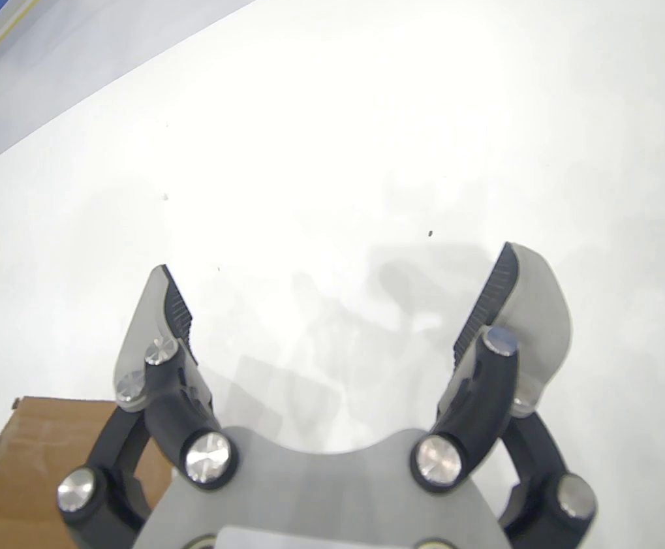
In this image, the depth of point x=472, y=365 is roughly 8 cm.
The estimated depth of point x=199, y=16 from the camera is 130 cm.
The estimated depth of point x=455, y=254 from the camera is 19 cm.
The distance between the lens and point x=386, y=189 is 21 cm.
